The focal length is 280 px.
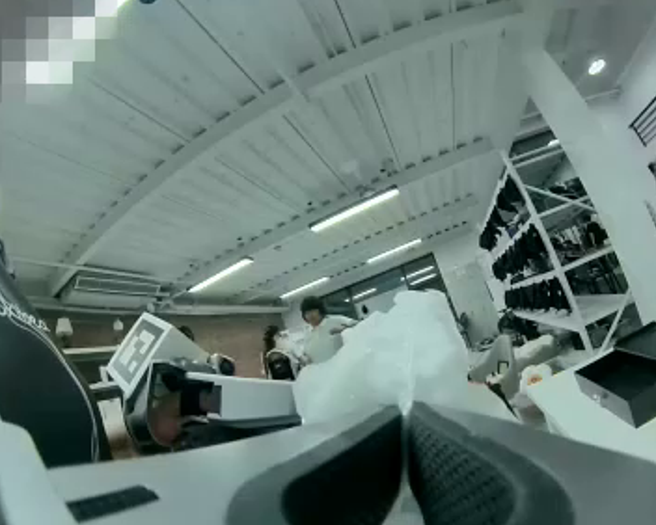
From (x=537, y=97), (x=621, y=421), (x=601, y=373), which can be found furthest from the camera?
(x=537, y=97)

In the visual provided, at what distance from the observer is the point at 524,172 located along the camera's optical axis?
5.776ft

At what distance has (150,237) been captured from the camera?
129.65 inches

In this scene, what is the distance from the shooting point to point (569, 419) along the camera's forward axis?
0.39 meters

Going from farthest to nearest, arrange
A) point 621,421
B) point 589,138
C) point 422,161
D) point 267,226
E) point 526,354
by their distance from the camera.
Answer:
1. point 267,226
2. point 422,161
3. point 526,354
4. point 589,138
5. point 621,421

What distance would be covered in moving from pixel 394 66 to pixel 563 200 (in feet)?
5.36

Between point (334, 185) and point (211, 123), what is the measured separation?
5.368ft

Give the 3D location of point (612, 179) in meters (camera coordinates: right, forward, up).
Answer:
(1.767, 1.179, 0.570)

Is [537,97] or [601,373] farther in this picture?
[537,97]

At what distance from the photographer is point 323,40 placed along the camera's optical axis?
1.61 m

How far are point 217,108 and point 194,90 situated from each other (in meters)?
0.23

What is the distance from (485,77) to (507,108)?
0.42m

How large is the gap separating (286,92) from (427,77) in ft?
3.89

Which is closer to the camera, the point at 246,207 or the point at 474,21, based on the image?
the point at 474,21

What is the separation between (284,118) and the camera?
2.23 metres

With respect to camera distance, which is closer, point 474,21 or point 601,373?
point 601,373

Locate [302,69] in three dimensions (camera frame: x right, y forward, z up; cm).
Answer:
(-23.6, 180.8, 133.6)

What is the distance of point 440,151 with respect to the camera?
3.16 metres

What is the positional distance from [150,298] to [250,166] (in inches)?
115.76

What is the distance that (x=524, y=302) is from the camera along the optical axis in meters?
2.42

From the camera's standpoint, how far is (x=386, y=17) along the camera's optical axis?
1464 millimetres

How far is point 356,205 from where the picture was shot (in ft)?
10.69

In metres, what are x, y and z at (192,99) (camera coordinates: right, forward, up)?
(-0.988, 1.832, 1.111)
